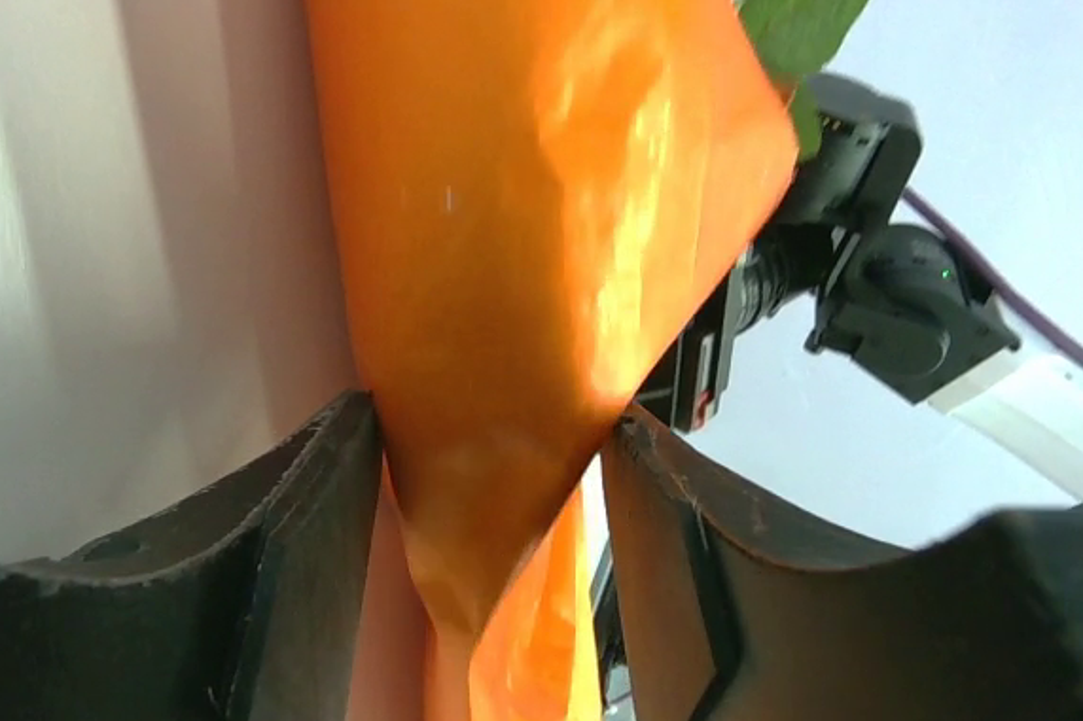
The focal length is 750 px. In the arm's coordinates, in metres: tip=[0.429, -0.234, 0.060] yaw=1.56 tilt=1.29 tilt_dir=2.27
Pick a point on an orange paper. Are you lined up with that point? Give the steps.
Orange paper: at (561, 139)
Going straight down, the gripper lands at: (287, 385)
Error right in the picture ≈ -0.024 m, ignoring height (the point only appears right of the landing spot because of the viewpoint)
Error up in the picture ≈ 0.052 m
Picture right, in the arm's axes = (cos(yaw), sin(yaw)) = (cos(1.56), sin(1.56)) = (0.011, 1.000)
Picture up, in the arm's axes = (-sin(yaw), cos(yaw)) = (-1.000, 0.011)
Move = error right · picture right + error up · picture up = -0.024 · (0.011, 1.000) + 0.052 · (-1.000, 0.011) = (-0.052, -0.023) m
New position = tip + move = (0.429, -0.234) + (-0.052, -0.023) = (0.377, -0.257) m
Distance to move = √((-0.052)² + (-0.023)²) = 0.057 m
Lined up (within 0.02 m)? 0.057 ≥ 0.02, so no
